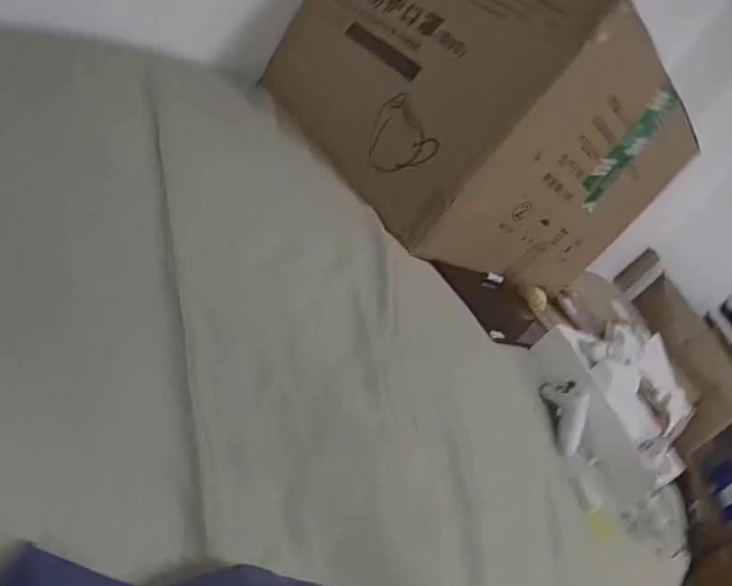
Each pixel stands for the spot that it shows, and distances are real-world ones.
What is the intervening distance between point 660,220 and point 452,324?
7.172 ft

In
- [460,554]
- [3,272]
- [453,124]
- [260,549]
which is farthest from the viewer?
[453,124]

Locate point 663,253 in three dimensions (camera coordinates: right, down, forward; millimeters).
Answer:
(1576, -304, 2481)

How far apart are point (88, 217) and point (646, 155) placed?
89.9 cm

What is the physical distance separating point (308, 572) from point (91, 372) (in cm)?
18.1

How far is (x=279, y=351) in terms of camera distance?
1.302 feet

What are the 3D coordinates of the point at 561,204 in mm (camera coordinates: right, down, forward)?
(336, -163, 848)

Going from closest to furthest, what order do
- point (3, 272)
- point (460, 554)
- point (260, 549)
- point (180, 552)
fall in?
point (180, 552) → point (260, 549) → point (3, 272) → point (460, 554)

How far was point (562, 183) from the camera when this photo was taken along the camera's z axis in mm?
804

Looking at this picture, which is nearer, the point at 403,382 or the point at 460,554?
the point at 460,554

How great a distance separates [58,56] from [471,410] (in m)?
0.75

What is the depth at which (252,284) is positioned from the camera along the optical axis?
0.45m

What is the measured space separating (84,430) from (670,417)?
1208mm

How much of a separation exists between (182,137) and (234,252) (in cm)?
24.1

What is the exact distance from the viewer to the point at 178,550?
0.22m

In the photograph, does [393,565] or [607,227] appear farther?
[607,227]

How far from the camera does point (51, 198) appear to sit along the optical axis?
14.76 inches

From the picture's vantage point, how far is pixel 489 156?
2.265 ft

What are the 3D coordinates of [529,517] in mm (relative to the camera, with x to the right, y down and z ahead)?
(169, 206, 453)

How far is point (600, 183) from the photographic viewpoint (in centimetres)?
85.6

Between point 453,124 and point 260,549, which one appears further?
point 453,124

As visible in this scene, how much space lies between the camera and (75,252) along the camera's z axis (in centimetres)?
34.3

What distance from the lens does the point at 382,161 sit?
2.680 feet
